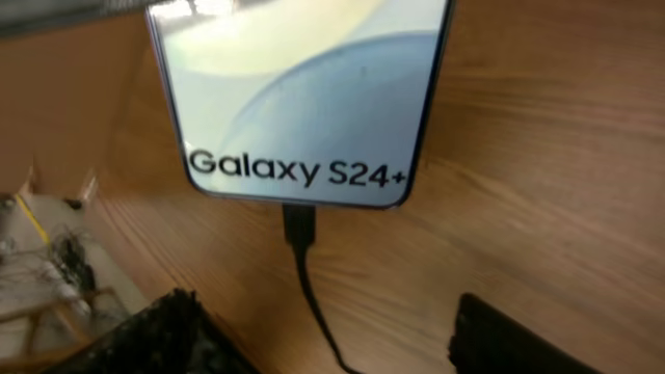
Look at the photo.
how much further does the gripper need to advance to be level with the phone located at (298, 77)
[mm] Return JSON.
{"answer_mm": 16}
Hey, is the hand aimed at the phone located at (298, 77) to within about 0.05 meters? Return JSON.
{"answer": false}
